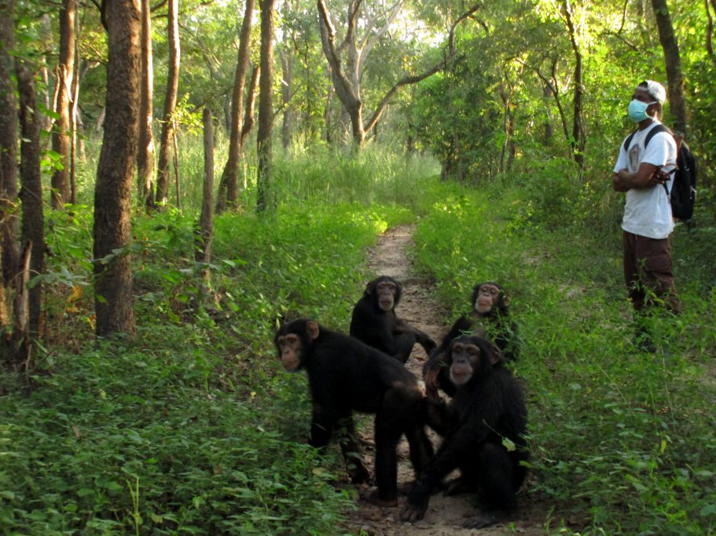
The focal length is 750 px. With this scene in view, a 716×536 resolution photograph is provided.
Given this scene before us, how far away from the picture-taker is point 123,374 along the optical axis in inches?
217

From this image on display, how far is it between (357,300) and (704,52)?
7790mm

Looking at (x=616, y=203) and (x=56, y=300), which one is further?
(x=616, y=203)

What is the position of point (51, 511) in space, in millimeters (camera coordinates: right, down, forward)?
(-1260, 1002, 3105)

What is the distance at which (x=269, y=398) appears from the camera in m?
5.54

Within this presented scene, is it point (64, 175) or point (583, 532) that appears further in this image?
point (64, 175)

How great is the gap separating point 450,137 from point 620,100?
12220 mm

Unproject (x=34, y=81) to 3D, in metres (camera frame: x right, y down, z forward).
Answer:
(-2.59, -1.50, 6.05)

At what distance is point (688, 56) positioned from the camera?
1204 centimetres

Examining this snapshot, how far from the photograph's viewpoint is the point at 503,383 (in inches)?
177

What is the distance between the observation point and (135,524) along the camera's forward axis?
3.44 meters

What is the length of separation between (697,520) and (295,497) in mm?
1878

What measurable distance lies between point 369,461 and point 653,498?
2463mm

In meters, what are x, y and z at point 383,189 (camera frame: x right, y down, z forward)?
(0.69, -2.07, 19.77)

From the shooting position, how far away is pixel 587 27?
18534 millimetres

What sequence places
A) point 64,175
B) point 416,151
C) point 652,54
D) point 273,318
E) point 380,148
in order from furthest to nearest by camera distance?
point 416,151
point 380,148
point 652,54
point 64,175
point 273,318

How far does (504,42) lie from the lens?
20344 millimetres

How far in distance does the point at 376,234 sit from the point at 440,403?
31.6 ft

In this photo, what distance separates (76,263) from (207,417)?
3.35m

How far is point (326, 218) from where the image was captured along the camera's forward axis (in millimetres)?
13222

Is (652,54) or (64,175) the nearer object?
(64,175)

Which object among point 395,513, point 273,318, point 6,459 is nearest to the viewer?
point 6,459

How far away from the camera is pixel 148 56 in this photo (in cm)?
1144
